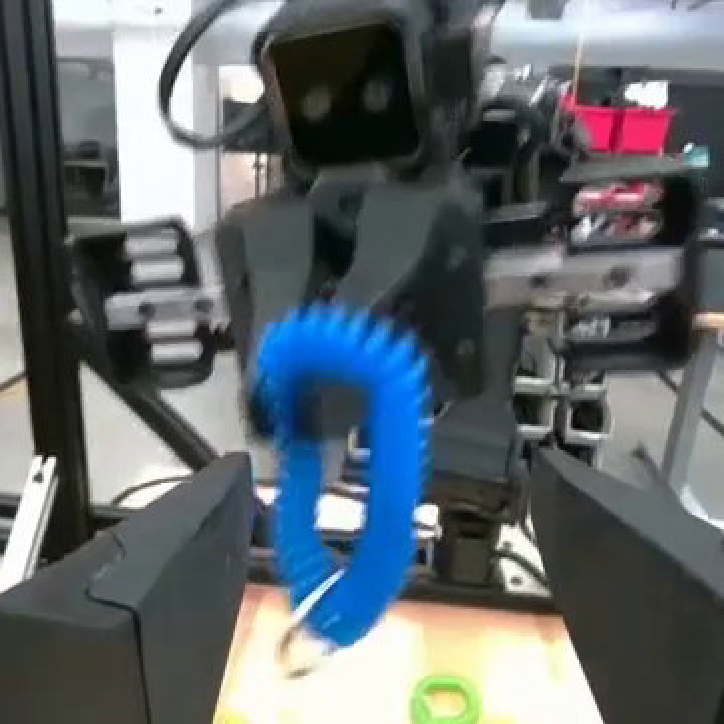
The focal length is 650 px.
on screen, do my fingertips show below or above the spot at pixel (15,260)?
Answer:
Below.
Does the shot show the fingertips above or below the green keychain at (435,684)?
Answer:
Above.
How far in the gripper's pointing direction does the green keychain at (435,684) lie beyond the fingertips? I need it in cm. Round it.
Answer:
27cm.
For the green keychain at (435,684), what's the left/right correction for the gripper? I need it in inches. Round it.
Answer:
Right by 3in.
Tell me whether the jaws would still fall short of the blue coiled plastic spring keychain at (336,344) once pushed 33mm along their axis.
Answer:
Nope.
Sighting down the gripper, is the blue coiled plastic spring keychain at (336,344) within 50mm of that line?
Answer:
Yep.
